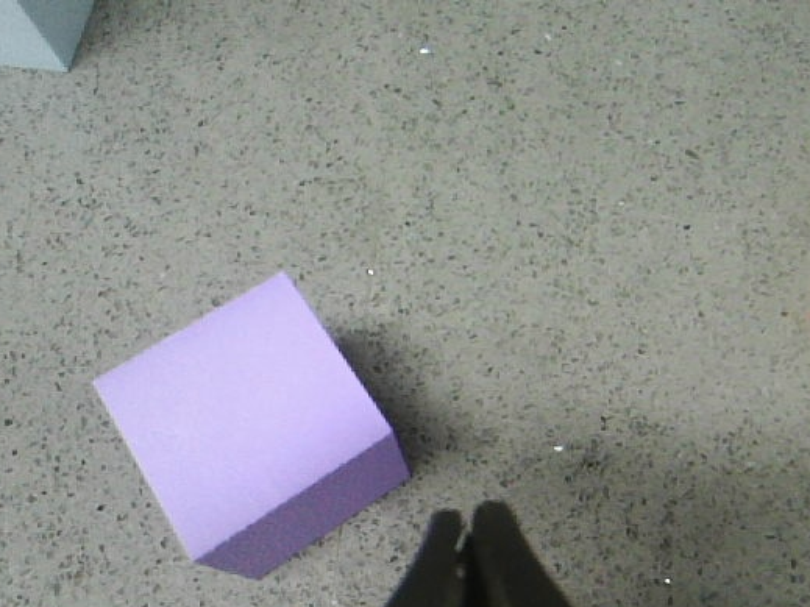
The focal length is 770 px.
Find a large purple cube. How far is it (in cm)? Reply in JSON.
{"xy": [261, 443], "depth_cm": 20.8}
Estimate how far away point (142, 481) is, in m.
0.26
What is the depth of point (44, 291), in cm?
28.7
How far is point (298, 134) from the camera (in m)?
0.31
